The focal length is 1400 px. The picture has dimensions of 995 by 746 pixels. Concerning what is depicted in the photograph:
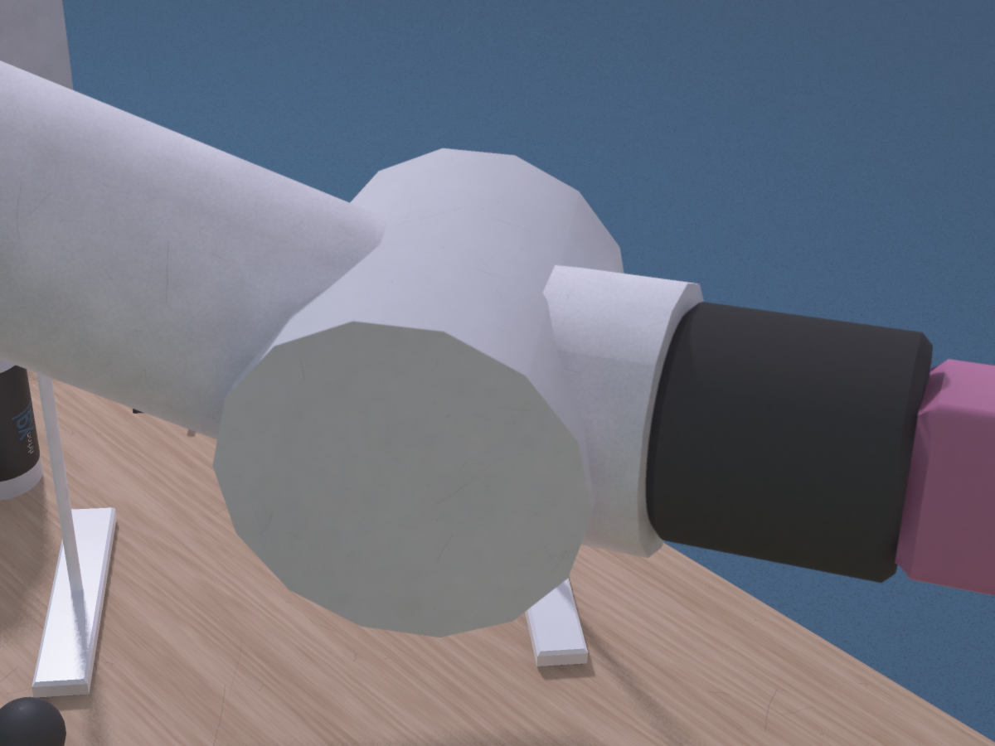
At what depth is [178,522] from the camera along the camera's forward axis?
92.3cm

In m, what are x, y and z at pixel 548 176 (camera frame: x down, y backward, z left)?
(-0.060, -0.430, -0.016)

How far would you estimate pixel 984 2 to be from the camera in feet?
13.451

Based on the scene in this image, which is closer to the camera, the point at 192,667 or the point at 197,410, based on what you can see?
the point at 197,410

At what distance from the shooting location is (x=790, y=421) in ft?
1.140

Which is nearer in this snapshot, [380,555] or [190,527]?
[380,555]

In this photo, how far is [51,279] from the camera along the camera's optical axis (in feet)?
1.177

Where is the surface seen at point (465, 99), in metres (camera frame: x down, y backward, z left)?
(-0.639, -3.273, 0.074)

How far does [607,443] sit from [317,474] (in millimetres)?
77

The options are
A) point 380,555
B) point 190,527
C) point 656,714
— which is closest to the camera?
point 380,555

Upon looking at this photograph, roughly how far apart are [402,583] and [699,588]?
1.758 ft

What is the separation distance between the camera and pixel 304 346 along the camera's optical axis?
1.140 ft

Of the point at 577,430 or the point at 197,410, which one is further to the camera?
the point at 197,410

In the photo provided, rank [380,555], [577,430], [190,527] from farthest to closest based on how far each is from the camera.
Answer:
[190,527]
[380,555]
[577,430]

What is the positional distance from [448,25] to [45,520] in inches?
117.38

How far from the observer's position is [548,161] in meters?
2.988

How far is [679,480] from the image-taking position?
1.176 ft

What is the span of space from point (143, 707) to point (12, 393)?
9.45 inches

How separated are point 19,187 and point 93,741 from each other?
485 mm

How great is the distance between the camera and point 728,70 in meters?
3.511

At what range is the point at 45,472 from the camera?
963mm

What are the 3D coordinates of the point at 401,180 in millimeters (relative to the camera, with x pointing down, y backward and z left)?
(-58, -422, 29)

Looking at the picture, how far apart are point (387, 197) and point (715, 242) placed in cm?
233.4
